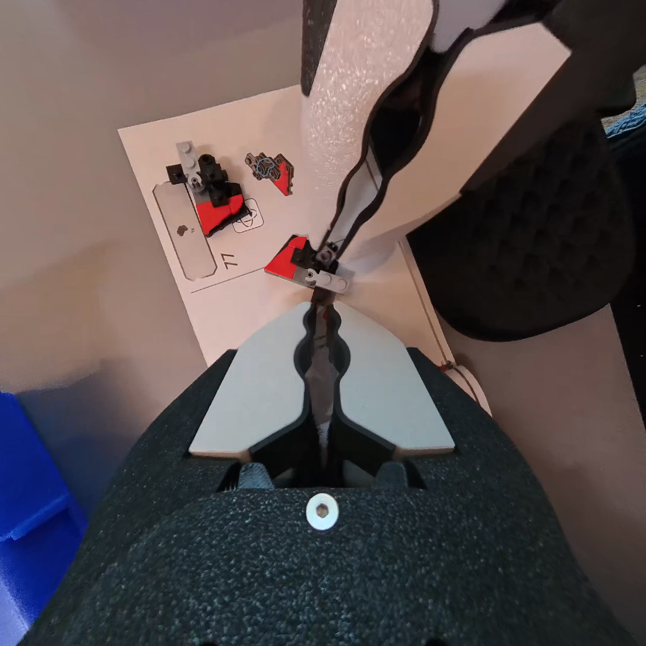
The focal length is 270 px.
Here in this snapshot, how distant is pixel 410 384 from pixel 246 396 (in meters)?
0.048

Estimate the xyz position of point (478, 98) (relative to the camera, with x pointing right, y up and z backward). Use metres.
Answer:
(0.048, 0.069, -0.083)

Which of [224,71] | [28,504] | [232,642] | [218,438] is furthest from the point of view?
[224,71]

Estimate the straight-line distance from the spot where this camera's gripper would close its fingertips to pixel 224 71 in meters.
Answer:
0.143

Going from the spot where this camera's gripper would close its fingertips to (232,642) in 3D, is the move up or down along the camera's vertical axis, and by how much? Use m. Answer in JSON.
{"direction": "down", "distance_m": 0.052}

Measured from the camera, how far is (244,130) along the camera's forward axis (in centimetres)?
15.2

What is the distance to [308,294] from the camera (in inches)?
5.89

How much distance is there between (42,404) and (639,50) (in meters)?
0.256

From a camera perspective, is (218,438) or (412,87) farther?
(412,87)

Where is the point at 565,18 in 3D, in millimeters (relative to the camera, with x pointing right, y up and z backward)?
(64, 80, -72)

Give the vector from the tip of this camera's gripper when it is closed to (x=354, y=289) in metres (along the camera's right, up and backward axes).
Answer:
(0.018, 0.010, -0.008)

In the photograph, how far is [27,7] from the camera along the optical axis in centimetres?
14.2

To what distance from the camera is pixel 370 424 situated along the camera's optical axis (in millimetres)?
69

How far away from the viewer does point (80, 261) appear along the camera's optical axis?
0.454 feet

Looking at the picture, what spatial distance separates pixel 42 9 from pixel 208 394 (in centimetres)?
22.8

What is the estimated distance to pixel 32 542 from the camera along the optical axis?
9.1cm

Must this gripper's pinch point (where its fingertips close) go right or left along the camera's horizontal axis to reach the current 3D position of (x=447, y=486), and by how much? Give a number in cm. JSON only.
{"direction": "right", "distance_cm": 2.6}

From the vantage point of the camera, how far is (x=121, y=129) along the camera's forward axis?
143mm

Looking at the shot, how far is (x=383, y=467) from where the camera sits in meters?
0.060

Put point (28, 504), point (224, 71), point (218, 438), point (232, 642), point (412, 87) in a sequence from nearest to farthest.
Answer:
point (232, 642) → point (218, 438) → point (28, 504) → point (412, 87) → point (224, 71)

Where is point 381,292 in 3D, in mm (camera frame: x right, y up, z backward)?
(33, 17, -154)

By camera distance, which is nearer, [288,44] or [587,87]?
[587,87]

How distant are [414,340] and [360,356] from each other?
0.242ft

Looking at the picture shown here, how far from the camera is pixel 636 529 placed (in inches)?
6.36

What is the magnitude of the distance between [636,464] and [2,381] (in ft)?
1.153

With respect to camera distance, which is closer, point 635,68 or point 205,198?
point 635,68
